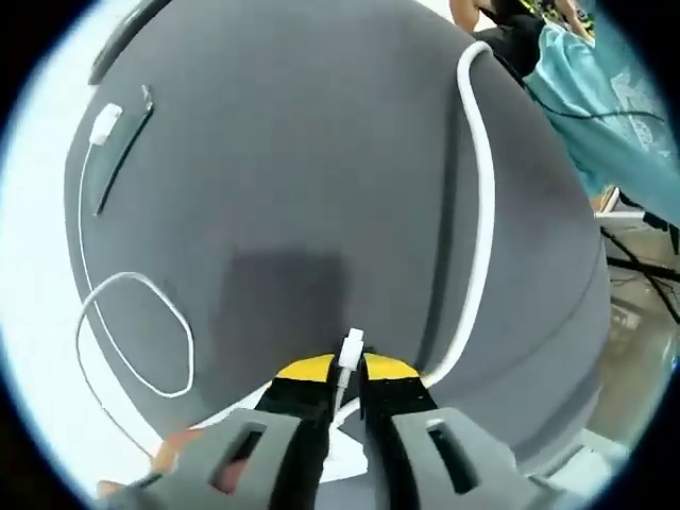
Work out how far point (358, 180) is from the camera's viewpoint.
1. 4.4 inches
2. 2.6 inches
1. 4.4 inches

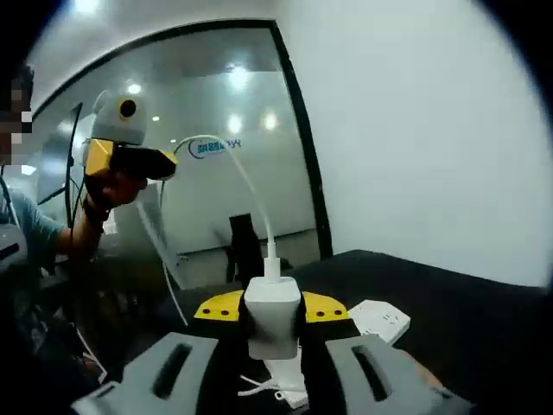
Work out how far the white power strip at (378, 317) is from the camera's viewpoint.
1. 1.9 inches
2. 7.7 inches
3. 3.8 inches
2. 7.7 inches

